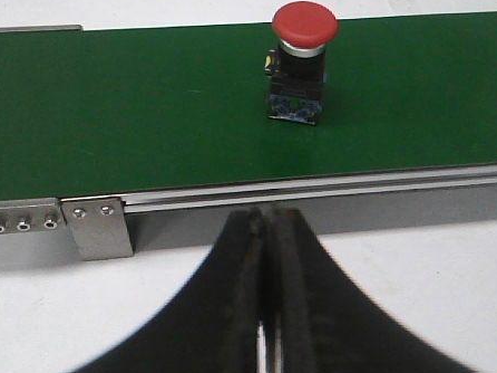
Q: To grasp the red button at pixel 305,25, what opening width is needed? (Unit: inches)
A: 1.5 in
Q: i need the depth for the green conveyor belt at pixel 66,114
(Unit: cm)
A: 35.8 cm
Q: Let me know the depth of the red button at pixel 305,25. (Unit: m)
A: 0.318 m
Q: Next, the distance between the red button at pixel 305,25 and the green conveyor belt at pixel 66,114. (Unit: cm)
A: 16.6 cm
